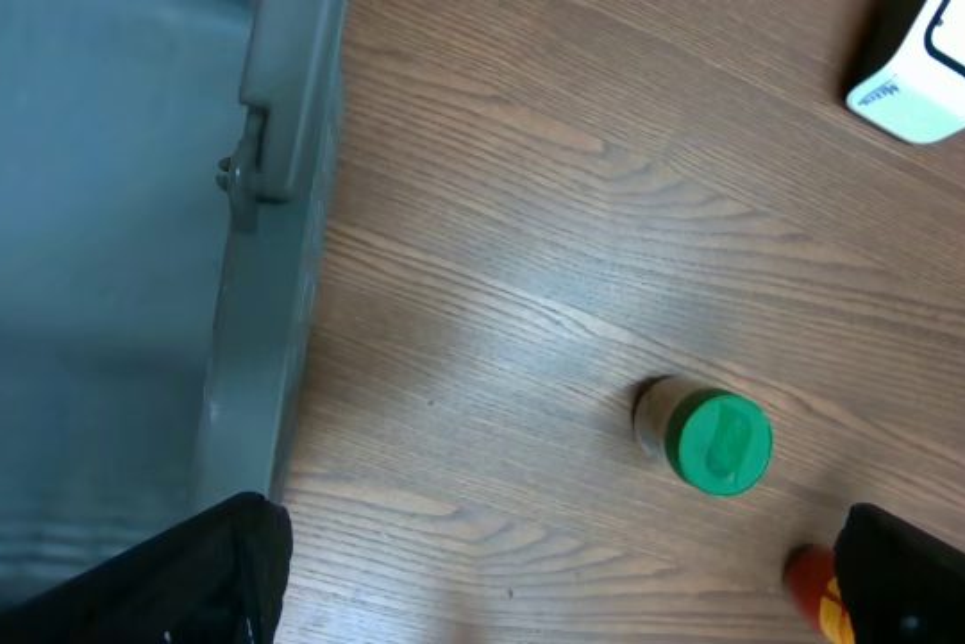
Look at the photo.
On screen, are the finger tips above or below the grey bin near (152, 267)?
below
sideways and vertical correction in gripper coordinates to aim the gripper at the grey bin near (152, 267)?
25.4 centimeters to the left, 5.4 centimeters down
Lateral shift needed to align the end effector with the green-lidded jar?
9.1 centimeters to the right
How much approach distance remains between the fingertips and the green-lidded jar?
22.4 centimeters
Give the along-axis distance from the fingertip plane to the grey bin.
26.7 centimeters
